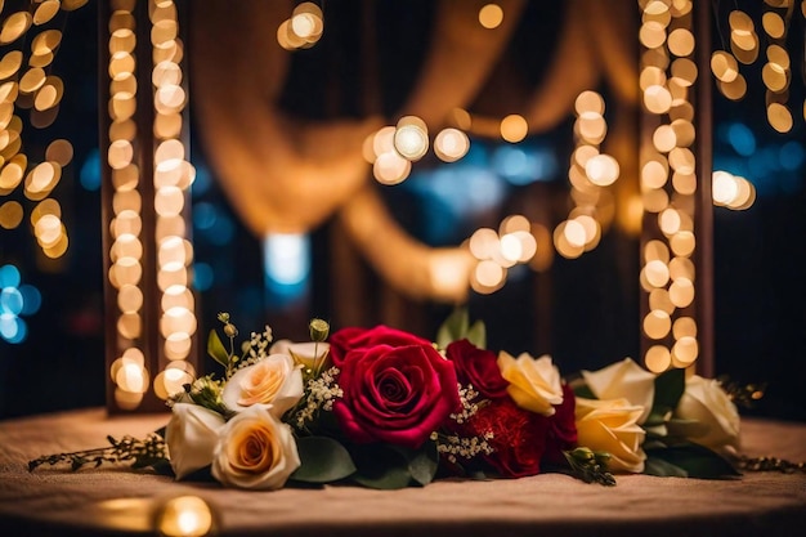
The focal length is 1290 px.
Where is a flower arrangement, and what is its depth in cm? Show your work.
Pixel: (426, 414)
Edges: (35, 460), (735, 419)
Size in pixels = √((735 − 35)² + (460 − 419)²) = 701 px
Physical size ≈ 46.8 cm
Distance from the camera = focal length × physical size / size in pixels = 1290 × 46.8 / 701 = 86.1 cm
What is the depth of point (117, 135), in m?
1.220
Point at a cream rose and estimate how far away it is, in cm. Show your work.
Pixel: (255, 451)
Edges: (215, 478), (290, 428)
Size in pixels = √((290 − 215)² + (478 − 428)²) = 90 px
Physical size ≈ 5.6 cm
Distance from the camera = focal length × physical size / size in pixels = 1290 × 5.6 / 90 = 80.3 cm
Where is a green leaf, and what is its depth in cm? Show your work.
Pixel: (695, 461)
Edges: (648, 450), (739, 474)
Size in pixels = √((739 − 648)² + (474 − 450)²) = 94 px
Physical size ≈ 6.7 cm
Distance from the camera = focal length × physical size / size in pixels = 1290 × 6.7 / 94 = 91.9 cm
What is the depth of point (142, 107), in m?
1.223
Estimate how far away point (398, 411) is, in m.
0.825
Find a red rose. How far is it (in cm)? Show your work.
Pixel: (395, 393)
Edges: (334, 403), (456, 385)
Size in pixels = √((456 − 334)² + (403 − 385)²) = 123 px
Physical size ≈ 7.9 cm
Distance from the camera = focal length × physical size / size in pixels = 1290 × 7.9 / 123 = 82.9 cm
